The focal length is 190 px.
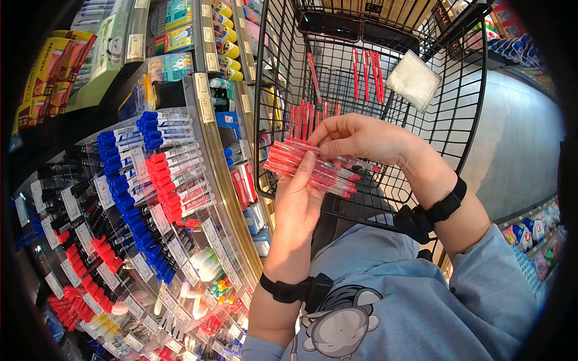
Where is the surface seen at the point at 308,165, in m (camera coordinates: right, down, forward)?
(0.024, -0.024, 0.250)

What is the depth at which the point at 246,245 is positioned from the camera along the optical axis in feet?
1.724

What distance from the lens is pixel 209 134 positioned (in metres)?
0.431

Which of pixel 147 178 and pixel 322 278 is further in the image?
pixel 147 178

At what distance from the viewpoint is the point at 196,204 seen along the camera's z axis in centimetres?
39.5

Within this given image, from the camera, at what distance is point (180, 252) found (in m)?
0.358

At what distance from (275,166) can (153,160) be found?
0.806 feet

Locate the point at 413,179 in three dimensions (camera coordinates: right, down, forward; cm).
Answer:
(16.0, -0.5, 20.1)

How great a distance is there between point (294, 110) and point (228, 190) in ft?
0.894

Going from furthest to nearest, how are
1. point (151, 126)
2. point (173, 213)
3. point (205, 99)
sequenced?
1. point (205, 99)
2. point (173, 213)
3. point (151, 126)

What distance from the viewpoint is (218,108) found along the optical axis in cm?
58.4

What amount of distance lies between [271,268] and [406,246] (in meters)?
0.284

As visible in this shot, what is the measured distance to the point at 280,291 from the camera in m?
0.246

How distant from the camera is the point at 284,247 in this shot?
9.80 inches

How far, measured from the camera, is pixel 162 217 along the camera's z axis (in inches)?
12.99

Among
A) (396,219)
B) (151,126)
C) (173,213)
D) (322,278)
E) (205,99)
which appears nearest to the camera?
(396,219)

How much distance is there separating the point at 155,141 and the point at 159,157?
0.034 m

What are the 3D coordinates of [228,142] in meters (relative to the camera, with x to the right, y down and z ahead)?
(-0.220, -0.144, 0.621)

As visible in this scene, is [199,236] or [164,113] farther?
[199,236]

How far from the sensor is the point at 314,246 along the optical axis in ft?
2.437

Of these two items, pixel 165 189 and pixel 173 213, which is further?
pixel 173 213

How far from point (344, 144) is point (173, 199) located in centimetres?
33.5

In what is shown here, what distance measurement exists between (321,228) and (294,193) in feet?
1.781
